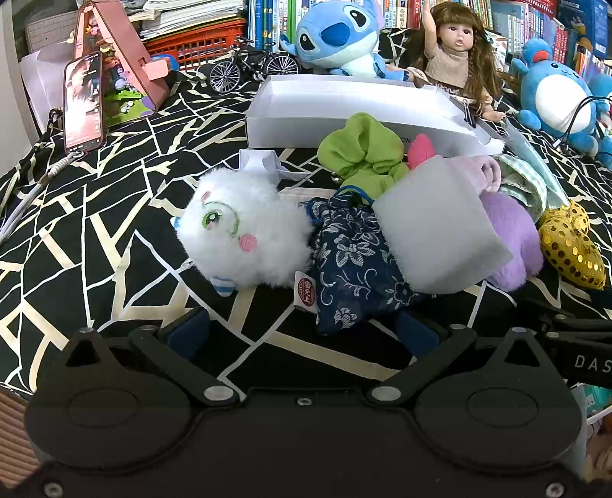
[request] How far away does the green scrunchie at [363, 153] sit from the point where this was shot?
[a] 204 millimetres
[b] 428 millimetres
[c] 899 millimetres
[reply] a
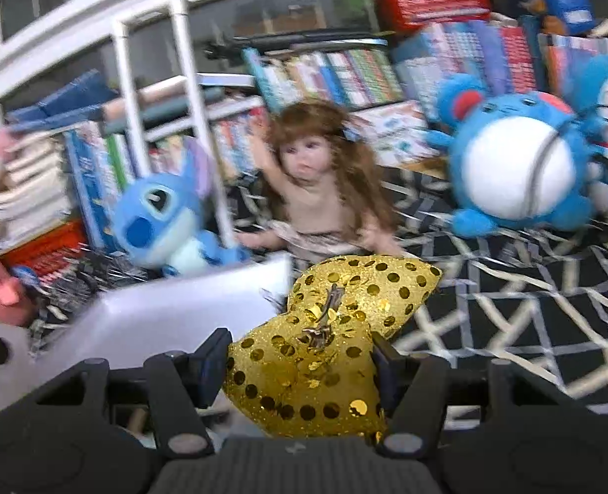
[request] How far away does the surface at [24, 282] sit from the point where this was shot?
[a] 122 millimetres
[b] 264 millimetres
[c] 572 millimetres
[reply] c
